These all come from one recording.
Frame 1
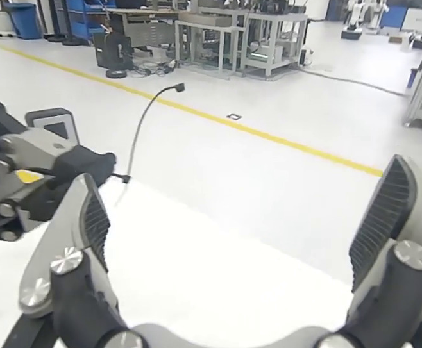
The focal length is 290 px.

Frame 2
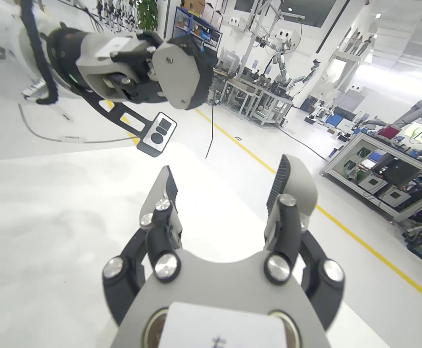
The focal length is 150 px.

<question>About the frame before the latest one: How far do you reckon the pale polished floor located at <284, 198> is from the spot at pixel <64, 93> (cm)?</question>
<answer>243 cm</answer>
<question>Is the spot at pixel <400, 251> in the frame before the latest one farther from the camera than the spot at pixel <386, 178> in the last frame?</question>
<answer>no</answer>
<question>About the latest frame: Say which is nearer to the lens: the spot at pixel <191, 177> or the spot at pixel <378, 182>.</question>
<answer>the spot at pixel <191, 177></answer>
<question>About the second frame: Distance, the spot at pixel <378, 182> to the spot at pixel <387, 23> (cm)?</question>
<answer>470 cm</answer>
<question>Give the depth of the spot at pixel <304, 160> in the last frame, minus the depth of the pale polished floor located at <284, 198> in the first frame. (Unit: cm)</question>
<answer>130 cm</answer>
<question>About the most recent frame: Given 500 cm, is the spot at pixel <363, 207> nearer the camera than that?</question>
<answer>yes</answer>
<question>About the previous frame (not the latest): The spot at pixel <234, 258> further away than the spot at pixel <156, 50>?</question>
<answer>no</answer>
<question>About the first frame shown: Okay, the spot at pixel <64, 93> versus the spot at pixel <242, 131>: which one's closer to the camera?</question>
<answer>the spot at pixel <242, 131></answer>
